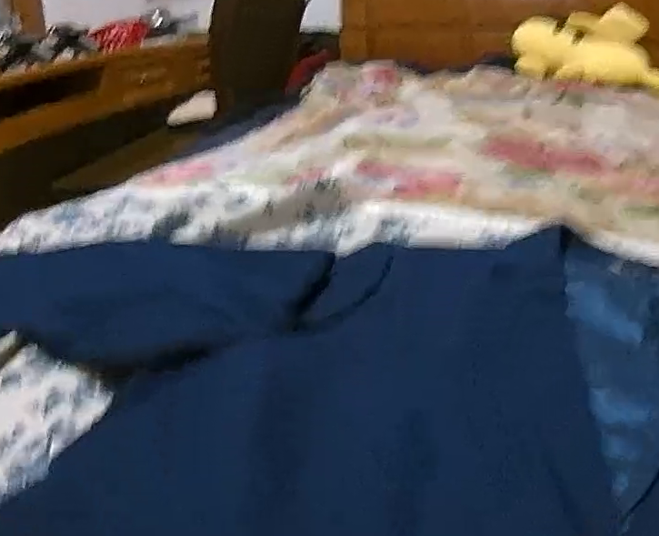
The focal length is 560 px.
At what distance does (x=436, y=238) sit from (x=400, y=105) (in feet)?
2.88

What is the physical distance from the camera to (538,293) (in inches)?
15.24

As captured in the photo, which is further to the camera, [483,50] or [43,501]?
[483,50]

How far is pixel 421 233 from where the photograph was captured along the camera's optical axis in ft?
1.72

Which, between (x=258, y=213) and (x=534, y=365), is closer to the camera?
(x=534, y=365)

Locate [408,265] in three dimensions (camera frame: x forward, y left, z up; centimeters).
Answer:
(42.9, -6.0, 0.3)

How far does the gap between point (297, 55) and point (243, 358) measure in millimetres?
1457

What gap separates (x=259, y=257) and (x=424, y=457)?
0.24 metres

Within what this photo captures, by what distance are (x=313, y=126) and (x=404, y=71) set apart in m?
0.59

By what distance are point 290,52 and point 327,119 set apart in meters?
0.47

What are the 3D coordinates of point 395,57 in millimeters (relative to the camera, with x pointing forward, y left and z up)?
(1733, -214, 691)

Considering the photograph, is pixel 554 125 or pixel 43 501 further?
pixel 554 125

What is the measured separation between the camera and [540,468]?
230mm

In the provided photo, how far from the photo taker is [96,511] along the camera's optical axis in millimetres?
215

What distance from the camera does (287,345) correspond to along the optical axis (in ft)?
1.04

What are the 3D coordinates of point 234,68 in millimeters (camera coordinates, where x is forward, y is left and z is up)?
(1243, 211, 472)

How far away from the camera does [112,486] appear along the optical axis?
0.23 m

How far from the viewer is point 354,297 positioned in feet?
1.25

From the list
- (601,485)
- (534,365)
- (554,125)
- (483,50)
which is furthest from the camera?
(483,50)

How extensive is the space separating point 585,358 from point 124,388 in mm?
277

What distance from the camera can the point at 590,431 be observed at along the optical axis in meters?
0.25

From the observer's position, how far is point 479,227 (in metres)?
0.54

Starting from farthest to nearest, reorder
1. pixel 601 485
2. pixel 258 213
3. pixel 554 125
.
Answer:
1. pixel 554 125
2. pixel 258 213
3. pixel 601 485
